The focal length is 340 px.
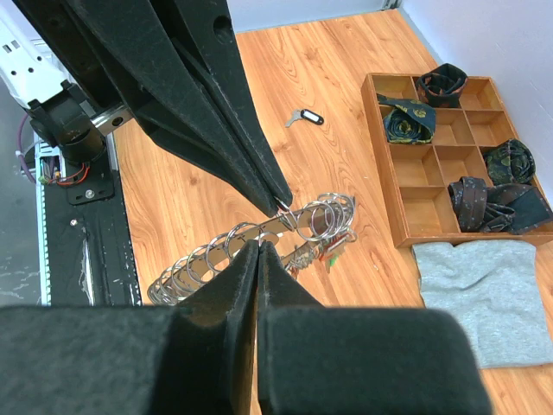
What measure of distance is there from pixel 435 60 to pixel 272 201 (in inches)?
30.99

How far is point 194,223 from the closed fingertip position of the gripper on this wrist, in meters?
0.409

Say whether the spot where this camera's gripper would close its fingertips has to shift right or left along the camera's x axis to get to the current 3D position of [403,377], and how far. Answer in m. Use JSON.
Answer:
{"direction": "right", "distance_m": 0.018}

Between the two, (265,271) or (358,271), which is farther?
(358,271)

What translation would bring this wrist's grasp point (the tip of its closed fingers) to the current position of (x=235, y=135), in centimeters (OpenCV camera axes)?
(-0.9, -4.8, -1.0)

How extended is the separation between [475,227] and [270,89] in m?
0.447

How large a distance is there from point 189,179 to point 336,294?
305 mm

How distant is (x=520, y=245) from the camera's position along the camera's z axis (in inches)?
20.47

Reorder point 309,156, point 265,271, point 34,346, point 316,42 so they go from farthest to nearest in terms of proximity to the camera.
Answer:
point 316,42 → point 309,156 → point 265,271 → point 34,346

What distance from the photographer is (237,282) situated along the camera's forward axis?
0.095 m

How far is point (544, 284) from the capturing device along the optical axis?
1.772 ft

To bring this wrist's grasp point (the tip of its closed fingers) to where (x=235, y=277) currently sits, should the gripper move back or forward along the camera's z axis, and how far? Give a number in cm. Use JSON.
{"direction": "back", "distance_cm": 5.0}

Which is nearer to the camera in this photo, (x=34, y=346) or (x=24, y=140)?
(x=34, y=346)

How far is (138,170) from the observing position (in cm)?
57.5

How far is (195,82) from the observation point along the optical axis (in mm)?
126

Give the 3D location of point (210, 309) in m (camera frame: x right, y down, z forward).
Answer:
(-0.014, 0.023, 0.075)

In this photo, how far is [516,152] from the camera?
56.4 centimetres

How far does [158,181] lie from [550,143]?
695 mm

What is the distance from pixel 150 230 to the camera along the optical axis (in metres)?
0.529

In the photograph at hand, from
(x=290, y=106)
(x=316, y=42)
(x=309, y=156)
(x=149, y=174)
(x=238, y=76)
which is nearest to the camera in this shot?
(x=238, y=76)

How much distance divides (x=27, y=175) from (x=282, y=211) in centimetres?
56.3

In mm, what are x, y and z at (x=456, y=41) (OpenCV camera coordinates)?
(402, -361, 732)

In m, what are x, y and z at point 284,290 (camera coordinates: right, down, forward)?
(0.003, 0.023, 0.090)

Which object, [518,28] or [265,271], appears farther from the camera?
[518,28]

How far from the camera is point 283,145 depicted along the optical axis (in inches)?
24.50

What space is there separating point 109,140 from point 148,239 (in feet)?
0.675

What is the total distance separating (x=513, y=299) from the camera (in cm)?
50.2
